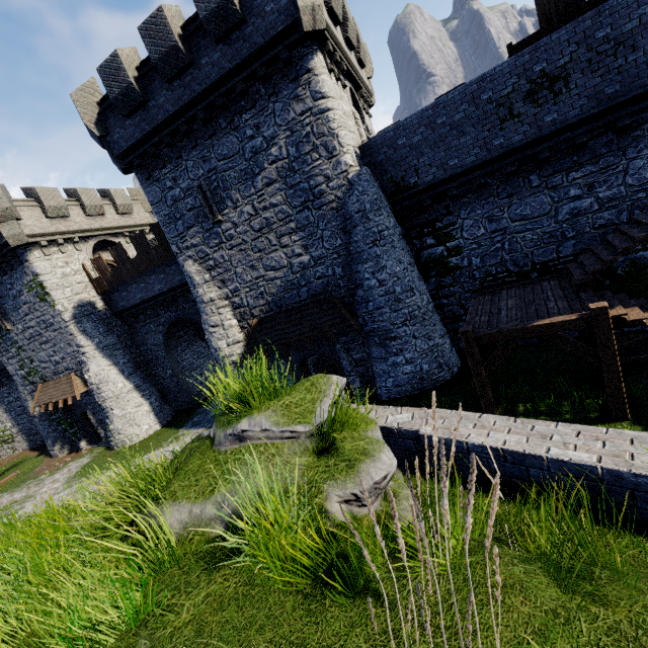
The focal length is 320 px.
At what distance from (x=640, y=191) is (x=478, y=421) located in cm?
1190

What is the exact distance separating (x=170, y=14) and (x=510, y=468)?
16.7 meters

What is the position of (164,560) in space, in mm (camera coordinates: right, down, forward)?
(-1653, 2451, 3359)

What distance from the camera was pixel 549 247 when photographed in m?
12.0

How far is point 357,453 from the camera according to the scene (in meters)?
3.71

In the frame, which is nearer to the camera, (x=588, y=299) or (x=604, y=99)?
(x=588, y=299)

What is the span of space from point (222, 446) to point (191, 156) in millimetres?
13895

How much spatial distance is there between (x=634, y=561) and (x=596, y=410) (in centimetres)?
823

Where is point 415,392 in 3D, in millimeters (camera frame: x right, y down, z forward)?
(3732, 2783, 13195)

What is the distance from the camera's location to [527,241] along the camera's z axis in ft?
40.2

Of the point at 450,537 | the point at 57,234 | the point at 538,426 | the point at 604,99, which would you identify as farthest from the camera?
the point at 57,234

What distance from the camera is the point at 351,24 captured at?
14.5m

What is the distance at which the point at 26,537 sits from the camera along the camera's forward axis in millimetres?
4621

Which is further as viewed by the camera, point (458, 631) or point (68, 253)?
point (68, 253)

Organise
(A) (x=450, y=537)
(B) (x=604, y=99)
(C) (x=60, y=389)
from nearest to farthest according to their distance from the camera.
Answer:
1. (A) (x=450, y=537)
2. (B) (x=604, y=99)
3. (C) (x=60, y=389)

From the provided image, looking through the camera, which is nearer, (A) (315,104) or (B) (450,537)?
(B) (450,537)

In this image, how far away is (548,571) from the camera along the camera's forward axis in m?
2.20

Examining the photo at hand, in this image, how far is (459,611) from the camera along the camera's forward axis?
2.13 meters

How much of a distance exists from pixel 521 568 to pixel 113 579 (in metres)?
3.59

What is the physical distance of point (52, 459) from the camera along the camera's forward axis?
25438mm

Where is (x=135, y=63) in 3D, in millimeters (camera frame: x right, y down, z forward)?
(-7563, -10442, 12977)

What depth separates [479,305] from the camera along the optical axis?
36.8 feet

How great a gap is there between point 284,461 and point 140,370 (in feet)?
78.0
